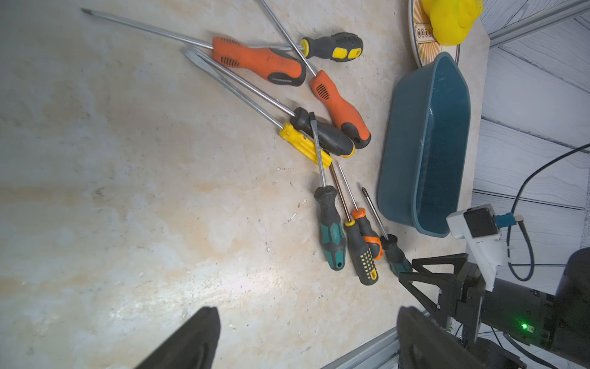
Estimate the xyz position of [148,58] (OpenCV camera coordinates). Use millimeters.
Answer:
(-108, -89, 145)

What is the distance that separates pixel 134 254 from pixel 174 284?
1.47 inches

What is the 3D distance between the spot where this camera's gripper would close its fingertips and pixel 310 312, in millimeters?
185

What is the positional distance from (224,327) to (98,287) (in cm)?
10.2

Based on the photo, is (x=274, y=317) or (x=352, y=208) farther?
(x=352, y=208)

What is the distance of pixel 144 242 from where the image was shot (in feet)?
0.500

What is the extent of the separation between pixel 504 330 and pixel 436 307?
6.7 cm

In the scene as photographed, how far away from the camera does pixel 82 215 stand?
13.2 cm

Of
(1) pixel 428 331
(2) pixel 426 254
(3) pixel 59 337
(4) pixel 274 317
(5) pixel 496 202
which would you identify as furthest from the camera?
(5) pixel 496 202

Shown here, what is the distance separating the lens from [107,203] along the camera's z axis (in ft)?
0.454

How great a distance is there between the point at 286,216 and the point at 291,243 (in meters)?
0.031

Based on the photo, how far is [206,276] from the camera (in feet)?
0.591

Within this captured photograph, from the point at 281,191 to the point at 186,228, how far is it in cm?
9.5

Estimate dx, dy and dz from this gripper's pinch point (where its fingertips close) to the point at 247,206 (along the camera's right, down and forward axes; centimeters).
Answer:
(-5.1, -3.9, 10.3)

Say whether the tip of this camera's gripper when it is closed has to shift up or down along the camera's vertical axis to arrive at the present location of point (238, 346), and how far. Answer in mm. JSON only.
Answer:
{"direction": "down", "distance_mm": 89}

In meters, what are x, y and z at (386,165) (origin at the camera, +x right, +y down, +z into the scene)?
(0.128, -0.039, 0.311)

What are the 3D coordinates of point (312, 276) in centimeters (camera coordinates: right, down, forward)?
(1.4, 9.6, 25.7)

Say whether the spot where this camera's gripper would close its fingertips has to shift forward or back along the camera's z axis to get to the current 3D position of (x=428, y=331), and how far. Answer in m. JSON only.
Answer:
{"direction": "back", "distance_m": 0.022}

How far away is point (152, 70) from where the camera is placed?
14.7 cm

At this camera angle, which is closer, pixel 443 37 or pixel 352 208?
pixel 352 208

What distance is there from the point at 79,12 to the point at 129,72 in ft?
0.111

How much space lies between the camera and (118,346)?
147 mm

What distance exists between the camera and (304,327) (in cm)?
25.4

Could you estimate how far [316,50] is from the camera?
0.707 ft

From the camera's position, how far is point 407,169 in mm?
277

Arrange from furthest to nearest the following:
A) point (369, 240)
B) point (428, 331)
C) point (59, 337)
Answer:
point (369, 240)
point (59, 337)
point (428, 331)
